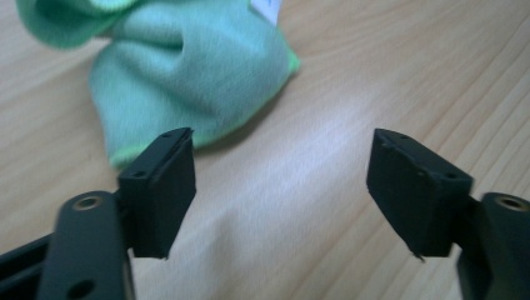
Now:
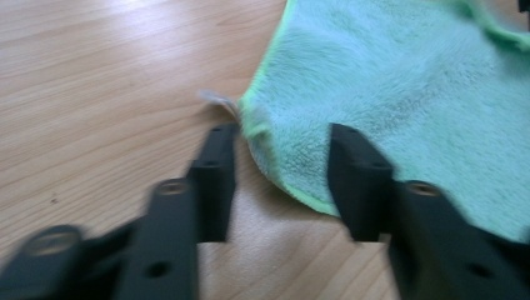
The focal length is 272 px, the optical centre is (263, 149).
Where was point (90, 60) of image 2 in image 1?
[44, 133]
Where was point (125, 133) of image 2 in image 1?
hidden
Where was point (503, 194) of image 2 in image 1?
hidden
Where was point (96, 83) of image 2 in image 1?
[53, 160]
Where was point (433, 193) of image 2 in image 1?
on the gripper
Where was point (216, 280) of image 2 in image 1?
out of view
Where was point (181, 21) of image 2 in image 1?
hidden
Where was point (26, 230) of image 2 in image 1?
out of view
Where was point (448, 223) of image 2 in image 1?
on the gripper
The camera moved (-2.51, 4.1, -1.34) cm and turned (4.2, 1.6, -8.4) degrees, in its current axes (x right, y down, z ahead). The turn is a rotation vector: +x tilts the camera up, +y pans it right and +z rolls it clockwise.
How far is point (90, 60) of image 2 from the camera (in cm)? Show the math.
In image 1: (44, 133)
Lens distortion: small
With the camera's turn undone = (44, 133) rotated by (-4.2, -1.6, 8.4) degrees = (36, 120)
Parallax in y = 120 - 60 = 60 px
Pixels from centre = 120 - 149 = -29 px
Depth = (focal length × move down - pixels from centre × move ahead) / parallax = (272 × 4.1 - (-29) × (-1.34)) / 60 = (1115.2 - 38.86) / 60 = 1076.34 / 60 = 17.9 cm
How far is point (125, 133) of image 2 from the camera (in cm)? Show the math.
In image 1: hidden, so can't triangulate
Depth by eye ≈ 15.2 cm
